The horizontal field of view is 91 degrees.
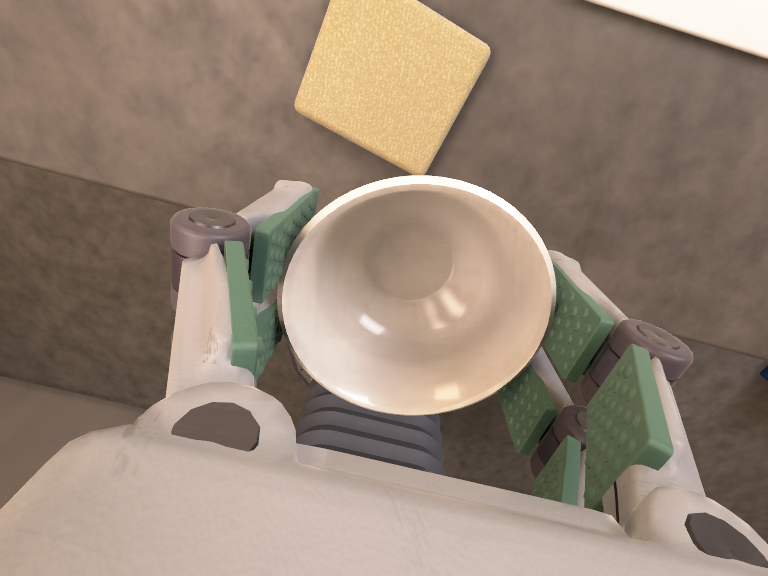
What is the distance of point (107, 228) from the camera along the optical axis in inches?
55.14

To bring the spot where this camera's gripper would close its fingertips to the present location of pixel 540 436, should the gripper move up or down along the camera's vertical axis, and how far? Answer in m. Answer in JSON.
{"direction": "down", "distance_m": 0.039}

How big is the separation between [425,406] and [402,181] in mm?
75

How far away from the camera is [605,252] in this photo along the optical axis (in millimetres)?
527

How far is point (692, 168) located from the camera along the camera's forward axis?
47.1 cm

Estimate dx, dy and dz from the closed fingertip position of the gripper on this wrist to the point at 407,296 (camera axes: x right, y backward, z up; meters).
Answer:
(0.000, -0.021, 0.000)

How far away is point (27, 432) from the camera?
5.212ft

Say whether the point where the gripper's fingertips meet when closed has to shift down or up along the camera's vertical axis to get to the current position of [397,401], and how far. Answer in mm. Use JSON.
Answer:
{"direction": "down", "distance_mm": 35}

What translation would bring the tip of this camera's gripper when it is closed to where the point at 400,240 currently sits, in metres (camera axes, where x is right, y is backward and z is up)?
(-0.003, -0.010, 0.021)

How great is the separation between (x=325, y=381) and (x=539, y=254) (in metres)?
0.075

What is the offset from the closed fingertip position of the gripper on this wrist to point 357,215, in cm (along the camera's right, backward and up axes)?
(-1.8, 0.3, 2.8)

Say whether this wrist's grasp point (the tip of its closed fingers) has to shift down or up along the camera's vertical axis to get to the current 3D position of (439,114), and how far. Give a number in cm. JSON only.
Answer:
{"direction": "up", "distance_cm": 20.6}

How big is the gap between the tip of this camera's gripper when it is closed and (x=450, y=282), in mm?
24

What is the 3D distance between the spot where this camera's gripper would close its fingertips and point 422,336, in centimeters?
2.6

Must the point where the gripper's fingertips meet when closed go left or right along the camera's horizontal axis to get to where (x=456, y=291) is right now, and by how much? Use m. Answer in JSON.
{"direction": "right", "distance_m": 0.019}

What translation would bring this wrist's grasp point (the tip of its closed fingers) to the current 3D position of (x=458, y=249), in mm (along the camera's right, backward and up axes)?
(18, -9, 18)

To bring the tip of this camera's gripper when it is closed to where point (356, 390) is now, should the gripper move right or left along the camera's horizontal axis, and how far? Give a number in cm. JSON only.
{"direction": "left", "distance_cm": 1.8}

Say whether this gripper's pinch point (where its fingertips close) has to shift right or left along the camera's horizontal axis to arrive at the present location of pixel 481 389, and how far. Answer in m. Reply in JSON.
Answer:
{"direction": "right", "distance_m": 0.023}

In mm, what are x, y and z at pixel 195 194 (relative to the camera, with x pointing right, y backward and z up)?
(-261, -523, 129)

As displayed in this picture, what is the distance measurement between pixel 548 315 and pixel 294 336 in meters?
0.075
